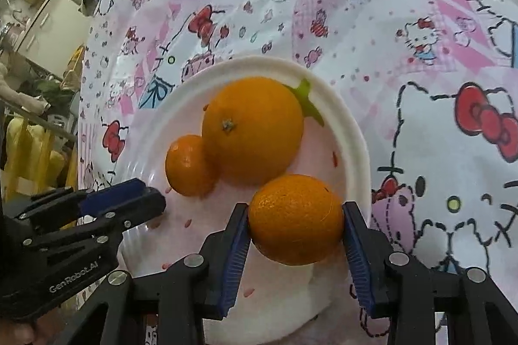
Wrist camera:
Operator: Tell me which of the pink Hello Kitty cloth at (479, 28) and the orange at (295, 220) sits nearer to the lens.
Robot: orange
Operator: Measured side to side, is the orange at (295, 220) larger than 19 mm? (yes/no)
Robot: yes
